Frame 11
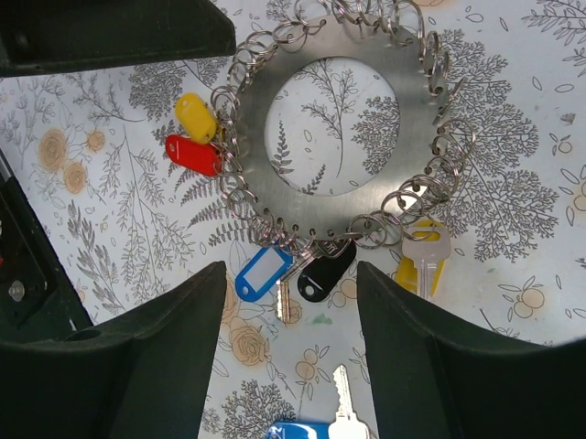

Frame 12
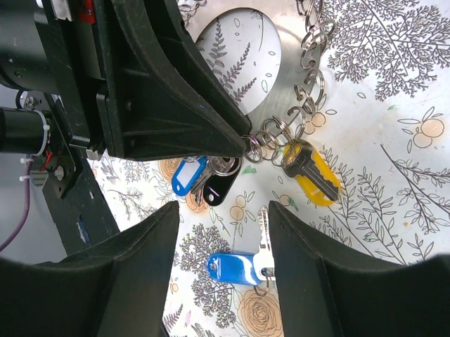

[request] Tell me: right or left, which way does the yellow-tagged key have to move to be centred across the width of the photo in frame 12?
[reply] Left
